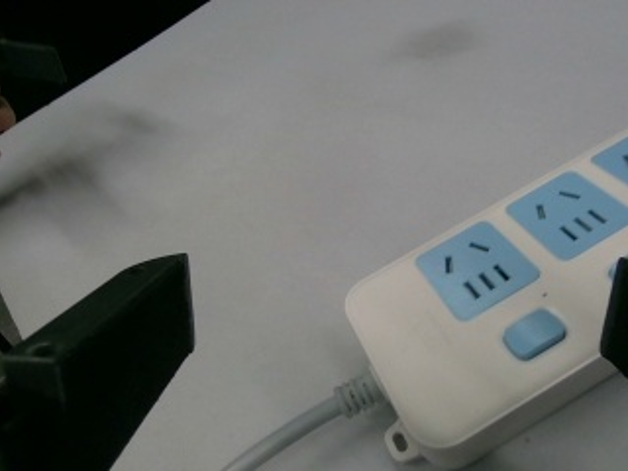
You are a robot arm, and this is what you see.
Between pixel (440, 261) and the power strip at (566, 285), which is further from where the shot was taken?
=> Pixel (440, 261).
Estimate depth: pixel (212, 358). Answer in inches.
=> 8.3 inches.
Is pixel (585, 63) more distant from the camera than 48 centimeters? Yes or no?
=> No.
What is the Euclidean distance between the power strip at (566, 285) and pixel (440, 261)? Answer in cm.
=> 4.4 centimeters.
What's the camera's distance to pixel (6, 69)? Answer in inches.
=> 13.2 inches.
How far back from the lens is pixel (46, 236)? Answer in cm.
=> 34.8 centimeters.
